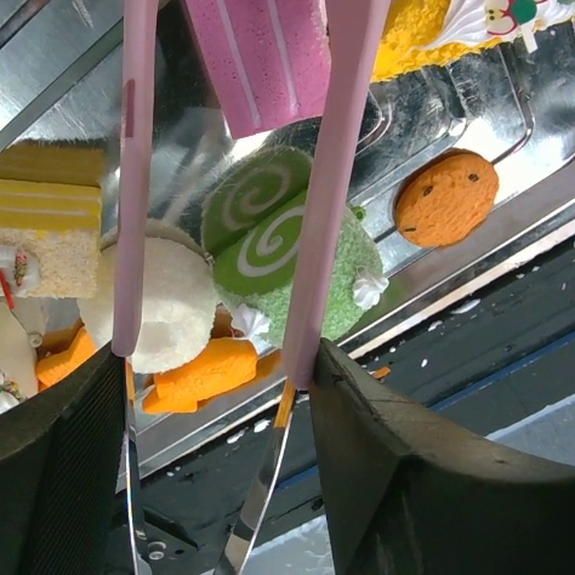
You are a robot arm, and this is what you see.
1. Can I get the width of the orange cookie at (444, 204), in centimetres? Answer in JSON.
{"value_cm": 4.2}
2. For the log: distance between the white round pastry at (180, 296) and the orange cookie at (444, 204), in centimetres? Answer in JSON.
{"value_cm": 11.2}
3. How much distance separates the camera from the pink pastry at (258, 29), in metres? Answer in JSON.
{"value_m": 0.140}
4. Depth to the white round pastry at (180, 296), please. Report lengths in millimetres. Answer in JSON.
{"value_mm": 195}
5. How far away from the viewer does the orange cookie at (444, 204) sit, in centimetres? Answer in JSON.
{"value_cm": 21.0}
